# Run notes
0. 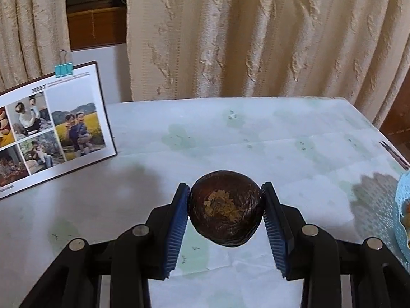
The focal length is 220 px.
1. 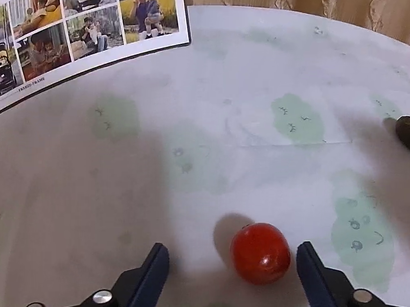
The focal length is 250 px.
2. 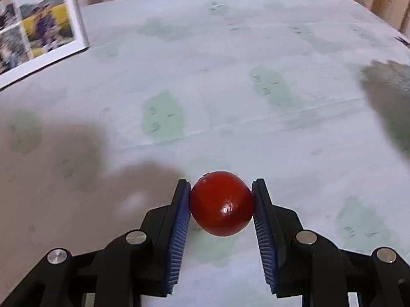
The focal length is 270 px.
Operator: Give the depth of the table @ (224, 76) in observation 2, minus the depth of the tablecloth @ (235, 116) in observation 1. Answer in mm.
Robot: 103 mm
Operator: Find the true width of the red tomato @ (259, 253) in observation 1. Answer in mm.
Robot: approximately 28 mm
